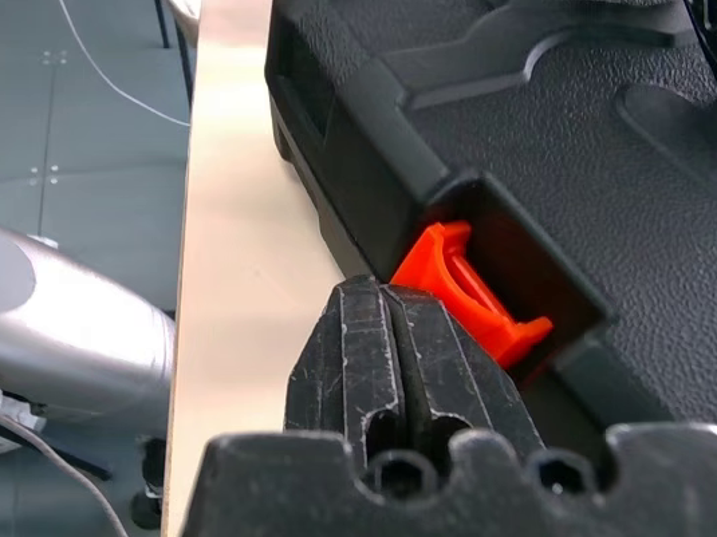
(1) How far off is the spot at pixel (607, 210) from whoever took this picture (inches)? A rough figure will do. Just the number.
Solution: 4
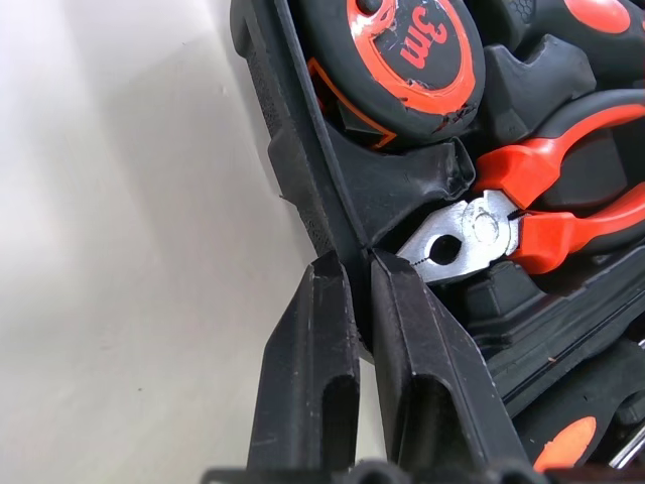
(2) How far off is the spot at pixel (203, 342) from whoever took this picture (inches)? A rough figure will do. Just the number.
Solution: 4
